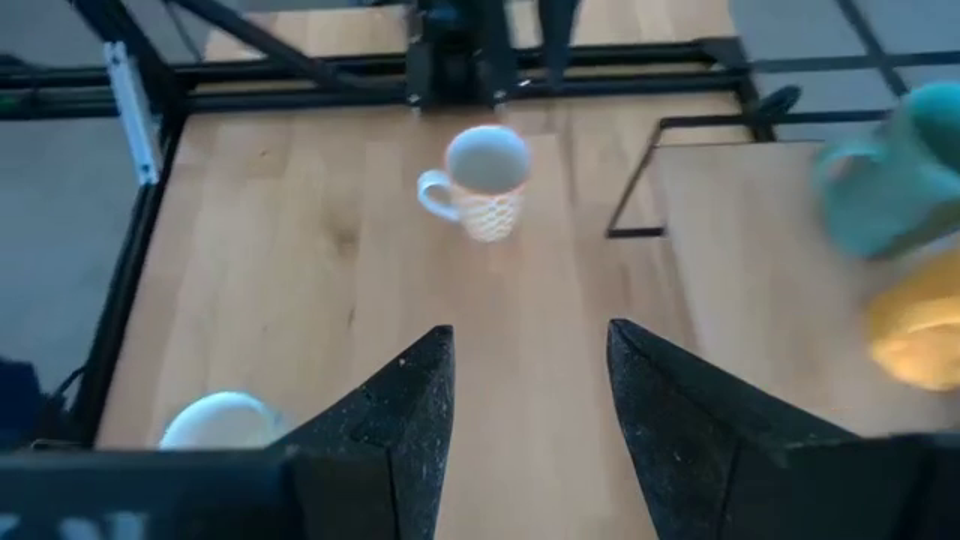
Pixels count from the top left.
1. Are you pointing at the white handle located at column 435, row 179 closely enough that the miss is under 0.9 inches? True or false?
false
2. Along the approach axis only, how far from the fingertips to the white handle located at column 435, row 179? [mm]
around 364 millimeters
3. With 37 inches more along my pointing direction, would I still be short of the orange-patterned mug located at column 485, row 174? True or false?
false
